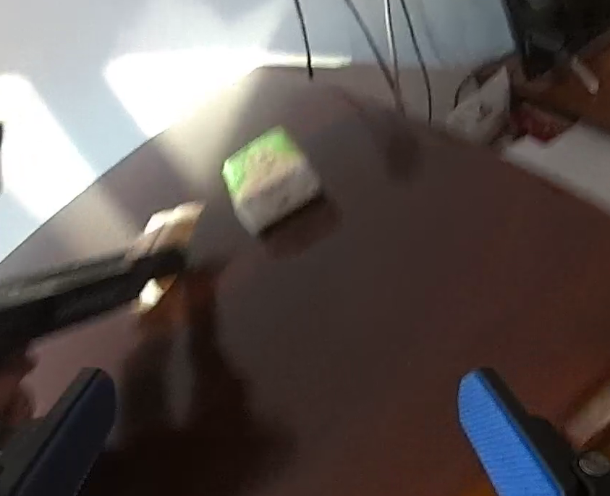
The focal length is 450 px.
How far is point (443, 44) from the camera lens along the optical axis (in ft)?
2.260

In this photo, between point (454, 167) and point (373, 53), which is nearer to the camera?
point (454, 167)

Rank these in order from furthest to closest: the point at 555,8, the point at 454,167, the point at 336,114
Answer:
the point at 555,8 → the point at 336,114 → the point at 454,167

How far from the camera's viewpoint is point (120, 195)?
1.558 ft

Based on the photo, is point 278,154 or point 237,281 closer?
point 237,281

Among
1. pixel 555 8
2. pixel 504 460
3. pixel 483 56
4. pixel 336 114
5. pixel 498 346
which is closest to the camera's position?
pixel 504 460

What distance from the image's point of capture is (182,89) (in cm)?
58.3

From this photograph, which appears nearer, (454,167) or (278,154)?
(454,167)

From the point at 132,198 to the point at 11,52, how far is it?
0.984 ft

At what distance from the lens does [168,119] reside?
59.5cm

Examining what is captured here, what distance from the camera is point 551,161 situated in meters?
0.569

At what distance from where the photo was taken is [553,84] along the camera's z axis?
58.3 centimetres

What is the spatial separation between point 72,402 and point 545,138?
2.380 ft

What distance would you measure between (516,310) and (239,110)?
1.340ft

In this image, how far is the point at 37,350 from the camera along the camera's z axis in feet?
1.023

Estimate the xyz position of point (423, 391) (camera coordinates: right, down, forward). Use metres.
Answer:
(0.043, 0.052, 0.150)

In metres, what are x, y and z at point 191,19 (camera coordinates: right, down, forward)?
(-0.154, -0.316, 0.538)

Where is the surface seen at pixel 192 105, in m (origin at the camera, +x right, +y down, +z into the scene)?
(-0.160, -0.205, 0.599)

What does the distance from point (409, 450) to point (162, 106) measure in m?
0.574

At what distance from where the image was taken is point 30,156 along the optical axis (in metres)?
0.537

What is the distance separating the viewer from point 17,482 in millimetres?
60

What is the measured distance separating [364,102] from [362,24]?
1.188 feet

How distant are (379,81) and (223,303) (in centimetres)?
56.2
